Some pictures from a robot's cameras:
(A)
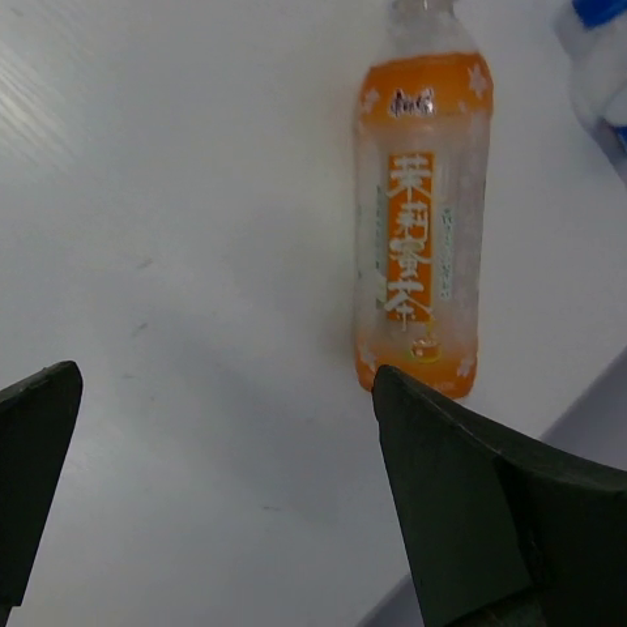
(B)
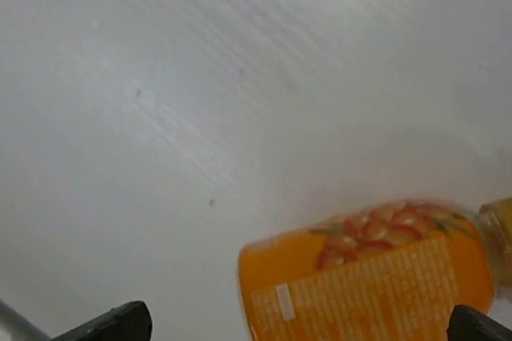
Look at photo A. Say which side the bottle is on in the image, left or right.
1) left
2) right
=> 2
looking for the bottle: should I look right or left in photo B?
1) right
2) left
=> 1
